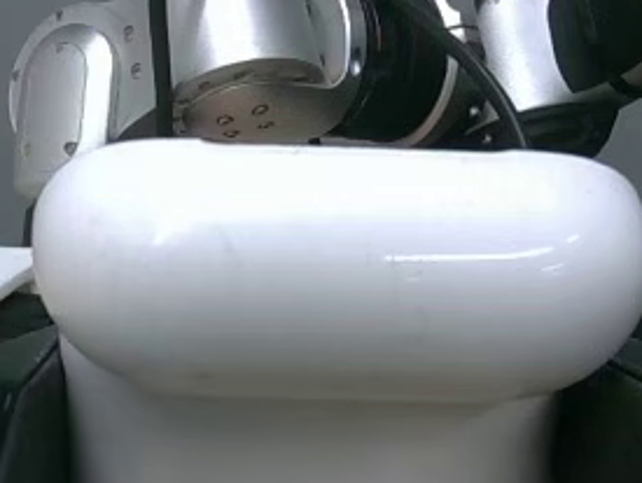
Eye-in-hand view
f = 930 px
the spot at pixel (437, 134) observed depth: 370 mm
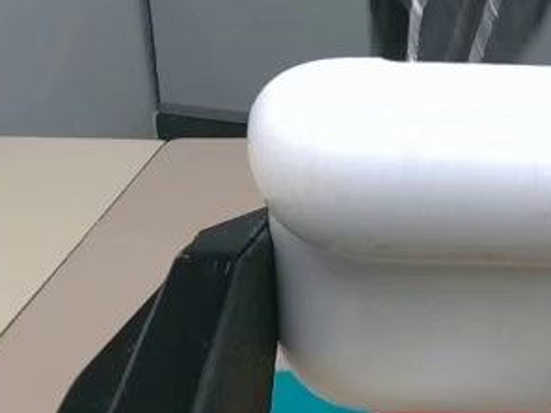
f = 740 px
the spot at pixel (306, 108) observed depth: 73 mm
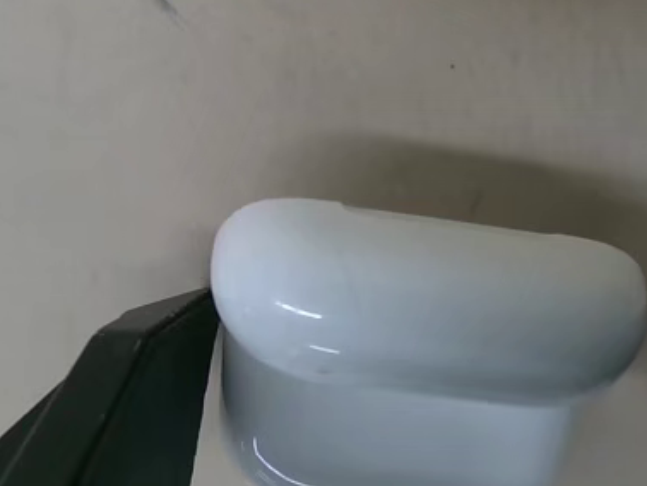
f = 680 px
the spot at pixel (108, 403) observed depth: 66 mm
